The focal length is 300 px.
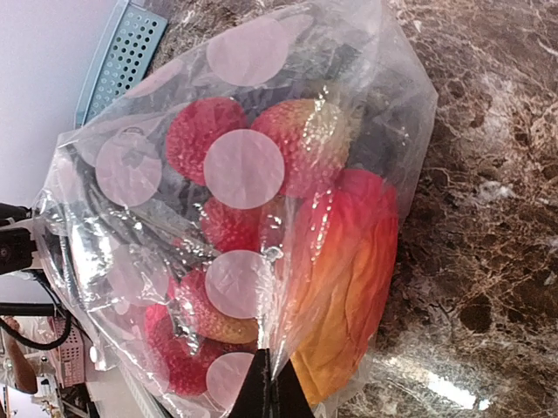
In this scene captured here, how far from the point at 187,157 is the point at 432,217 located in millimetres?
111

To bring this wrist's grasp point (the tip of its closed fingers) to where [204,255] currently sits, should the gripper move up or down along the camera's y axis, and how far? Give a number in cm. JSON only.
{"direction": "up", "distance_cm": 3.6}

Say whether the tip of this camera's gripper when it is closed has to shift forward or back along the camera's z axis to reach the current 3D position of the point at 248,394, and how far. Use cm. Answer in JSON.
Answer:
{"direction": "back", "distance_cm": 2.8}

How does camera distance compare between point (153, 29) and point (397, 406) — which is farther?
point (153, 29)

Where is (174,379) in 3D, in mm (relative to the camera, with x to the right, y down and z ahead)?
(-40, 71, 106)

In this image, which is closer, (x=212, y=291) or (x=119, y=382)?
(x=212, y=291)

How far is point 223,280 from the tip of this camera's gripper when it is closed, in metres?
0.03

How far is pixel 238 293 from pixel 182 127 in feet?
0.20

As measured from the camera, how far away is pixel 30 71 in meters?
0.53

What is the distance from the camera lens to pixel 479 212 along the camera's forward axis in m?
0.11

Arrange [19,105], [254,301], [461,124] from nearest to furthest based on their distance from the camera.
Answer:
[254,301], [461,124], [19,105]

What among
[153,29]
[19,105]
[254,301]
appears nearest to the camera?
[254,301]

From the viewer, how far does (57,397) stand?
2366 millimetres

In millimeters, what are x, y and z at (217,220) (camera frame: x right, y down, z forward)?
(-18, 4, 97)

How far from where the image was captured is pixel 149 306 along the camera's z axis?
10.8 cm

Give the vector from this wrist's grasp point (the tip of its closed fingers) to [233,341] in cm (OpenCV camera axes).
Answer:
(-1.4, -0.5, 0.5)

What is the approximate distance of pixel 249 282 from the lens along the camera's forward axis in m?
0.10

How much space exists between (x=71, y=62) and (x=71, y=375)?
3.007 feet

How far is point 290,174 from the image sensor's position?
0.301 feet

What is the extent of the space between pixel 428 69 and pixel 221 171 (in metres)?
0.12

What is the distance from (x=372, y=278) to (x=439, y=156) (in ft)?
0.24

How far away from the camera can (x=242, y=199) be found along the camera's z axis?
0.09 metres

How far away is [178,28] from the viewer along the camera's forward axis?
381 mm

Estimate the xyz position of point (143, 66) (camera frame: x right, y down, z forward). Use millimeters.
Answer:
(-219, -245, 441)

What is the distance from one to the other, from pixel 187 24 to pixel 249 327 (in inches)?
16.44

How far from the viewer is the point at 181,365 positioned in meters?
0.10
